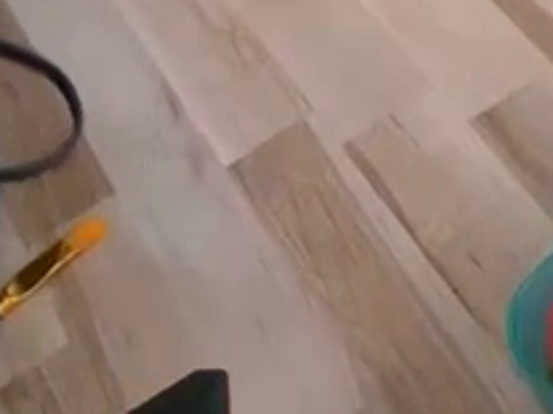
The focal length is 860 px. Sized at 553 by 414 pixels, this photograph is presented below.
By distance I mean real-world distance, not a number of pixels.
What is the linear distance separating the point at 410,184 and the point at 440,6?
8.7cm

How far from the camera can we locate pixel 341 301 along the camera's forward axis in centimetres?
32.1

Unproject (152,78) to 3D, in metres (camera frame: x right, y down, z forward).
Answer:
(-0.054, -0.057, 0.393)

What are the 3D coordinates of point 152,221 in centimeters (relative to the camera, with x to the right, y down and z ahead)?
(-4.9, 0.6, 35.8)

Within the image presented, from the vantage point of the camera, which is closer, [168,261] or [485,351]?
[485,351]

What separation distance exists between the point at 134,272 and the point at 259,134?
7.7 centimetres

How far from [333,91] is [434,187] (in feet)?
0.211

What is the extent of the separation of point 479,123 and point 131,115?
151mm

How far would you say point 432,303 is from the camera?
311mm

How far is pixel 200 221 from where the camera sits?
35.2 centimetres

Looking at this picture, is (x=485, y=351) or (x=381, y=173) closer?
(x=485, y=351)

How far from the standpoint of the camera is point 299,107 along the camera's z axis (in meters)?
0.366

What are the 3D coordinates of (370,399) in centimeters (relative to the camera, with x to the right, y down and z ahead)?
(3.4, 6.8, 30.1)

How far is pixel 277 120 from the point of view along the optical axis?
366 millimetres

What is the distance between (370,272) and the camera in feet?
1.062

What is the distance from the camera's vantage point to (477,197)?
12.85 inches

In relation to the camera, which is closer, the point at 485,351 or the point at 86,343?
the point at 485,351

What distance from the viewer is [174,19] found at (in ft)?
1.330

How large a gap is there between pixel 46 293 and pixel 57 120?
0.084 metres

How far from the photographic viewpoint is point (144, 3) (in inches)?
16.32

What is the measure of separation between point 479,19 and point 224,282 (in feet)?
0.507
